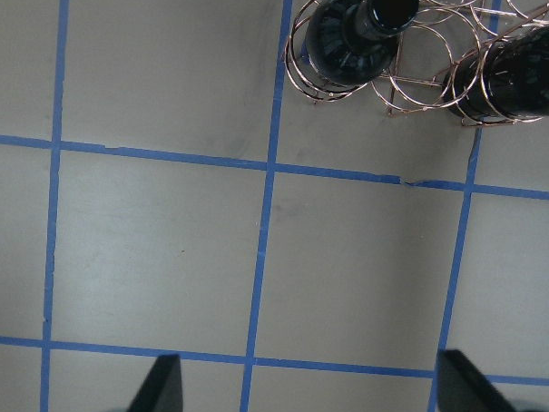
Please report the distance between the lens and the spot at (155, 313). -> ~503 mm
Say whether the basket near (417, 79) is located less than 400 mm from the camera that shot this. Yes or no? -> no
